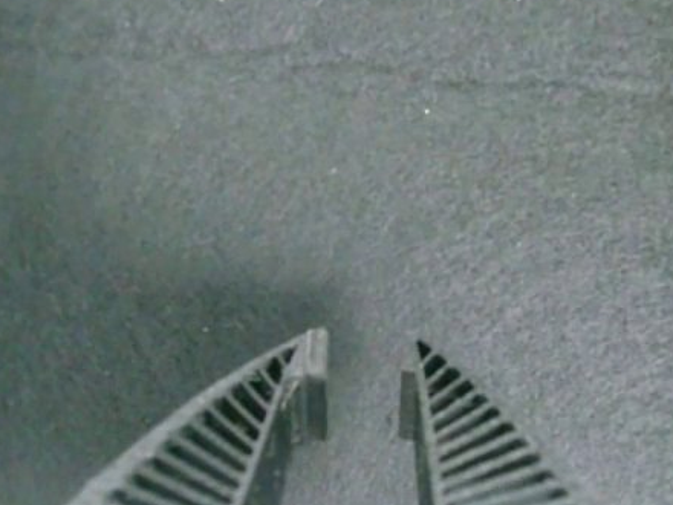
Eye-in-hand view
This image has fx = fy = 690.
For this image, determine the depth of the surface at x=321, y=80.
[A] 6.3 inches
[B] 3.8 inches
[A] 6.3 inches
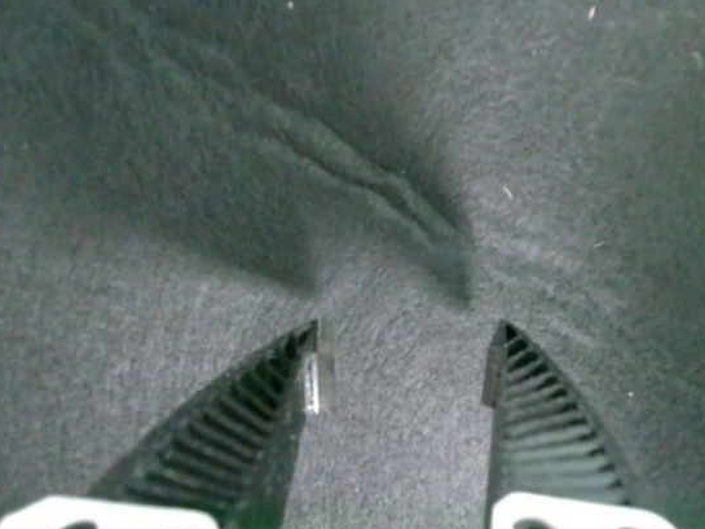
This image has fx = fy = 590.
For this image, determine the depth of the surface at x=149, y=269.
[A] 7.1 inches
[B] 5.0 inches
[B] 5.0 inches
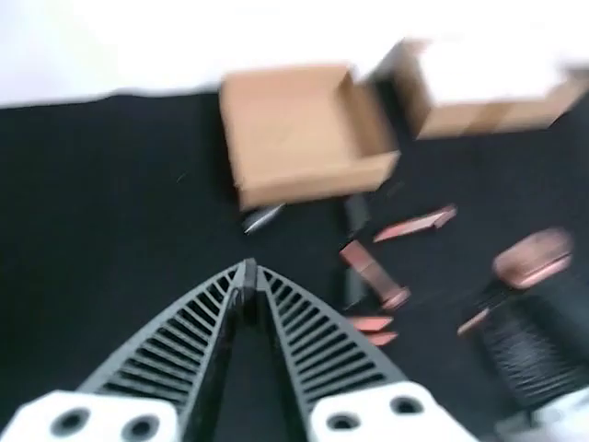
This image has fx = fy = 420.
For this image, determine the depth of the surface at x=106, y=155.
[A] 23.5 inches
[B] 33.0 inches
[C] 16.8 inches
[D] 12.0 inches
[C] 16.8 inches
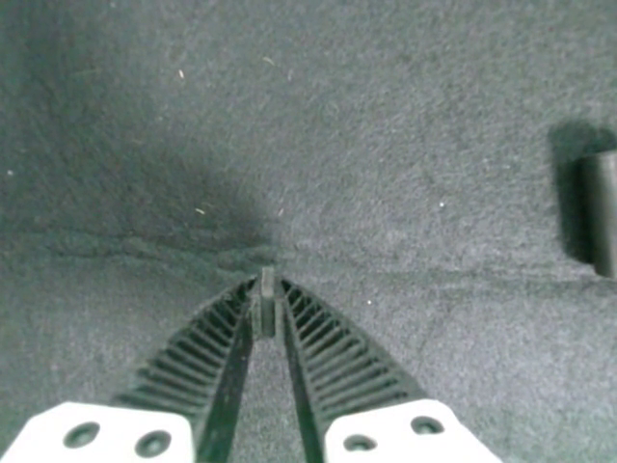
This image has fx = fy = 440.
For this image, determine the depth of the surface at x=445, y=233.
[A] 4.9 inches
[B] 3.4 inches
[A] 4.9 inches
